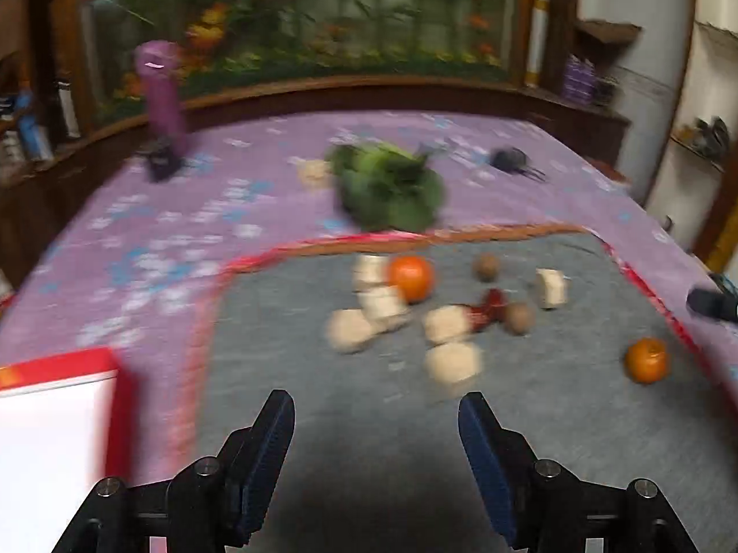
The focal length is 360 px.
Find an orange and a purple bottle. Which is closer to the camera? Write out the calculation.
Orange: at (409, 273), depth ≈ 24.3 cm
Purple bottle: at (156, 57), depth ≈ 36.4 cm
Compare the depths: 24.3 < 36.4
Answer: orange
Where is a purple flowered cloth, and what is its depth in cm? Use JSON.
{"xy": [125, 278], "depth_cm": 29.0}
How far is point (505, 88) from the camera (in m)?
1.19
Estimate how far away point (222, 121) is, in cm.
109.6
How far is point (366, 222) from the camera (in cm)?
30.7
